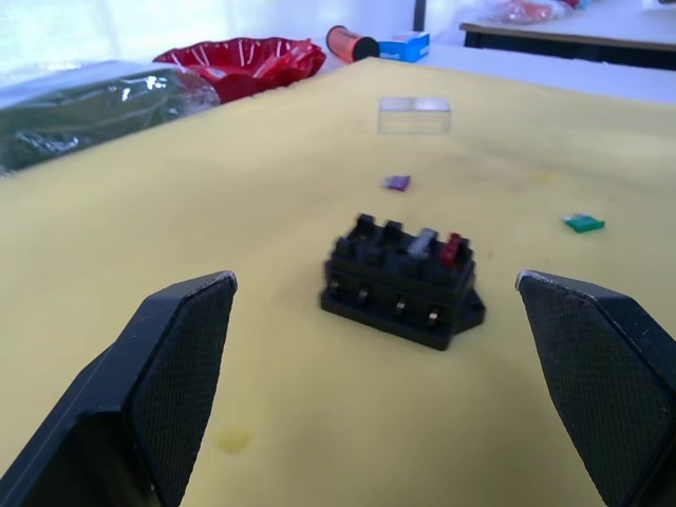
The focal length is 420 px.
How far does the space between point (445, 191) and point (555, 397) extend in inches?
9.17

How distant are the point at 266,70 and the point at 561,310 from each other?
0.548 meters

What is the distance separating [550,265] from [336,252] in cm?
12.2

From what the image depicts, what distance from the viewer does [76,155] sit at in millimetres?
401

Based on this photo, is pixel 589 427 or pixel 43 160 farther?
pixel 43 160

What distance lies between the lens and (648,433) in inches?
2.37

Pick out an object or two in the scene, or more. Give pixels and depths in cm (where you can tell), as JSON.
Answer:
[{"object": "greyish fuse", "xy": [423, 242], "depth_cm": 19.5}, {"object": "clear cover", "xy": [414, 116]}, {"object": "red fuse", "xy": [452, 249], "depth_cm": 18.6}]

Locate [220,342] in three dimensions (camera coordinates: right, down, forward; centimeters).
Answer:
(-2.6, 2.1, 9.1)

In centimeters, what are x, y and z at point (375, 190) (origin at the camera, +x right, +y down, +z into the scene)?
(2.8, -4.2, 30.8)

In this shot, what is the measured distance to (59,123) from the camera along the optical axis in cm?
39.5

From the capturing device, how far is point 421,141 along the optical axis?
385mm

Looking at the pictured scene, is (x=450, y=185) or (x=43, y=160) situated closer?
(x=450, y=185)

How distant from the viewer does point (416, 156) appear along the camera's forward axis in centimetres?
35.6

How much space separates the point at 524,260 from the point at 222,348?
194 mm

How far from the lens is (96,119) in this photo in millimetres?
418

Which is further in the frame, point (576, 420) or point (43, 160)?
point (43, 160)

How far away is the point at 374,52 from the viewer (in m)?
0.711

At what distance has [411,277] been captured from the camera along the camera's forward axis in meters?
0.186
